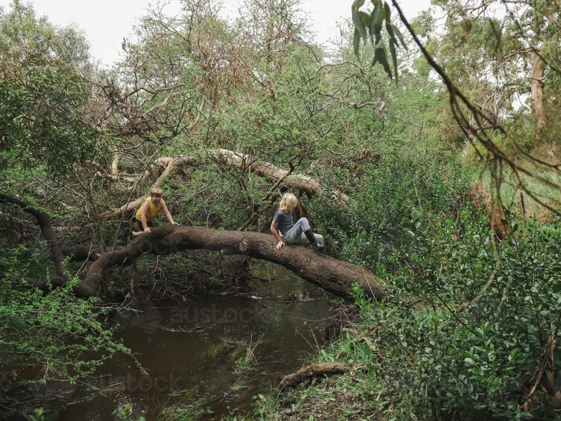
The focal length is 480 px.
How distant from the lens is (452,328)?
376cm

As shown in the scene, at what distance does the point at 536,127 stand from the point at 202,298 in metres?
10.2

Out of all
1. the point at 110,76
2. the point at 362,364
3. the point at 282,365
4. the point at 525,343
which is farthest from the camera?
the point at 110,76

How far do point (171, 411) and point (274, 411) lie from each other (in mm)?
1308

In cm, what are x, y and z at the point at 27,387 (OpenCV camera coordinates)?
(-332, 232, 617)

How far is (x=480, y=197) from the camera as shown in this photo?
8.14m

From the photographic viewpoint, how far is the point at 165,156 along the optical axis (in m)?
9.29

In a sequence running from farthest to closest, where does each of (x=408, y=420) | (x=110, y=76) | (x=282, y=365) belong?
(x=110, y=76), (x=282, y=365), (x=408, y=420)

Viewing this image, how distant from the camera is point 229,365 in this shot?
261 inches

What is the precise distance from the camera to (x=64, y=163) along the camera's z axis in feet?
19.5

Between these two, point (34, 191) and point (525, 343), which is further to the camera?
point (34, 191)

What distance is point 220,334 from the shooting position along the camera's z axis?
307 inches

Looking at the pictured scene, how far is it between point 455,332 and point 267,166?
612 cm

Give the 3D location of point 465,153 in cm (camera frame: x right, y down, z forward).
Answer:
(483, -150, 1254)

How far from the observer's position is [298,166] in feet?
31.6

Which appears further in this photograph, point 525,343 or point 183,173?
point 183,173

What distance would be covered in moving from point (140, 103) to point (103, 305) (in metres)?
4.35

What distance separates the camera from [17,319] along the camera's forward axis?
203 inches

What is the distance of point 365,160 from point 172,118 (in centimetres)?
386

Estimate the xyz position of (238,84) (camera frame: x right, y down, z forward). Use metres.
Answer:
(-0.84, -2.54, 9.56)

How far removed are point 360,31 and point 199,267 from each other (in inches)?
319

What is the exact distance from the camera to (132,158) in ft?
30.2

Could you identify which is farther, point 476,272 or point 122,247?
point 122,247
